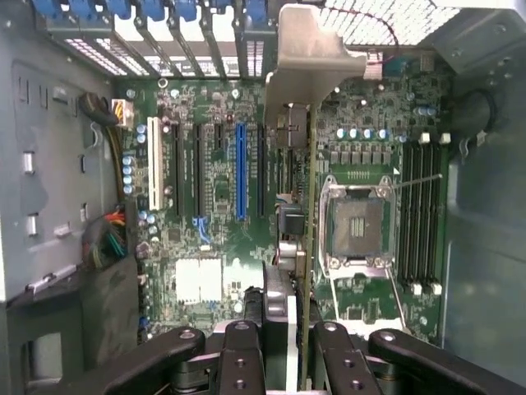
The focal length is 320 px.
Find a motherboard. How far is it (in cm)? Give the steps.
Position in the image: (210, 176)
Edge pixels: (126, 193), (444, 199)
Size in pixels = sqrt((444 - 126)^2 + (199 - 193)^2) = 318 px
Actual size ≈ 31.4 cm
Depth = focal length * actual size / size in pixels = 320 * 31.4 / 318 = 31.6 cm
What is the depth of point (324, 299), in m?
0.328
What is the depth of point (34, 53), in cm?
20.0
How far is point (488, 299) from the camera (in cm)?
26.5
